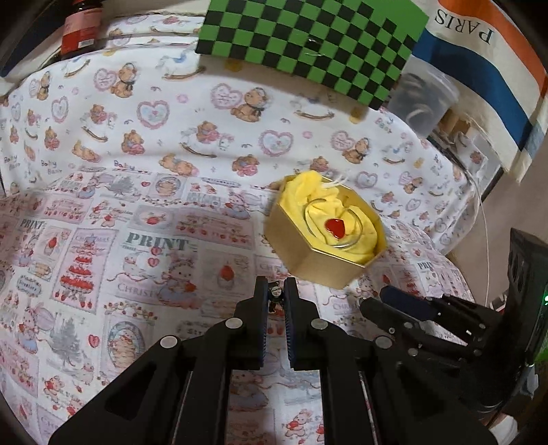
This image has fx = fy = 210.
the depth at the spot at pixel <268, 182>, in millimetres?
I'd estimate 246 mm.
Distance to the spot at pixel <142, 216> exceeds distance to the spot at pixel <175, 340> by how much, in millimetres?
by 97 mm
What is the depth value of the spot at pixel <215, 269>, in millimetres?
Roughly 157 mm from the viewpoint.
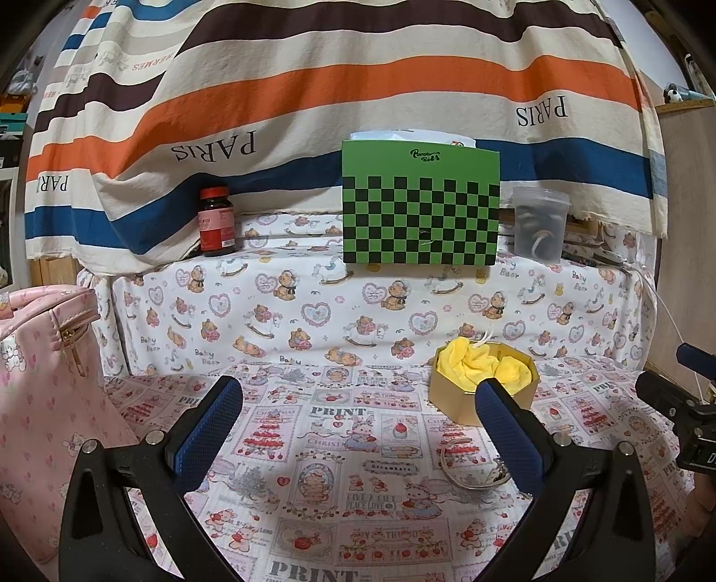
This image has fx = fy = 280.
the depth at the spot at pixel <413, 100>, in millimetres?
I'd estimate 325 mm.
What is the depth value of the spot at pixel <333, 139>, in millimetres?
Roughly 357 mm from the viewpoint.
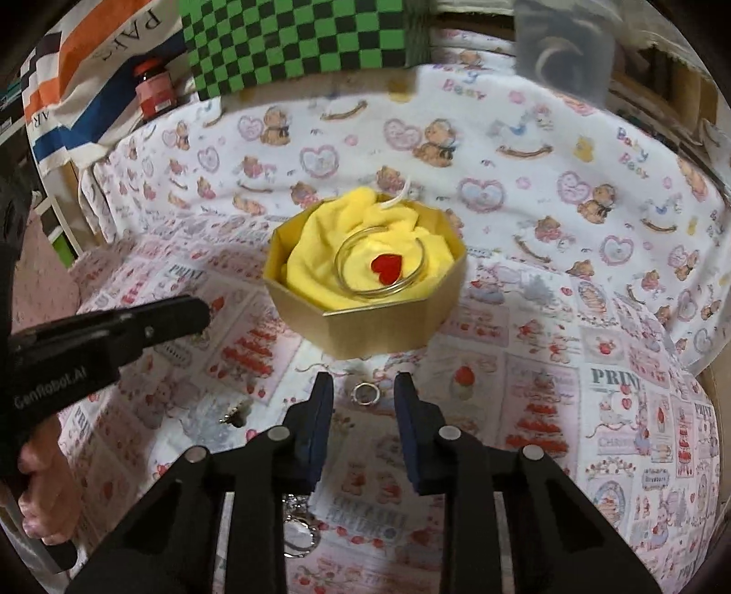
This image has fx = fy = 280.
the depth at the spot at pixel <150, 304>, in millimetres?
I'd estimate 109 mm.
What is the depth value of the spot at pixel <227, 338>, in millimetres?
Roughly 170 mm from the viewpoint.
